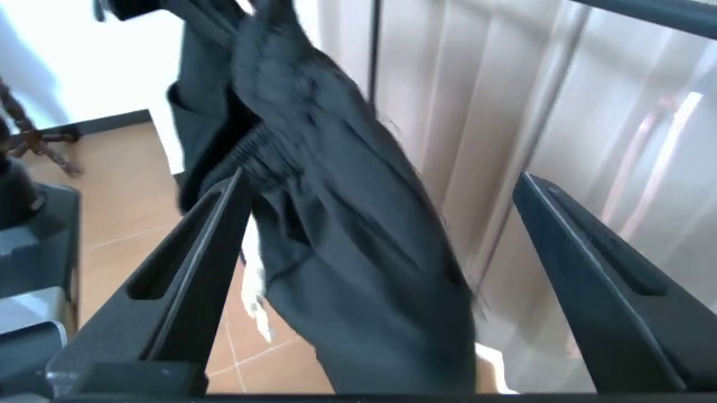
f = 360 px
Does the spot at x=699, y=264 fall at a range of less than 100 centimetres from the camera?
Yes
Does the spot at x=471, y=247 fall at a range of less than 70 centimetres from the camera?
No
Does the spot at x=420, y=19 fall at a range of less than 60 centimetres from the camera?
No
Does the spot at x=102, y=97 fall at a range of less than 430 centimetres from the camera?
Yes
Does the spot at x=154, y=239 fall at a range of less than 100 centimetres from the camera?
No
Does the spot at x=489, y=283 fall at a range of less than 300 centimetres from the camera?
Yes
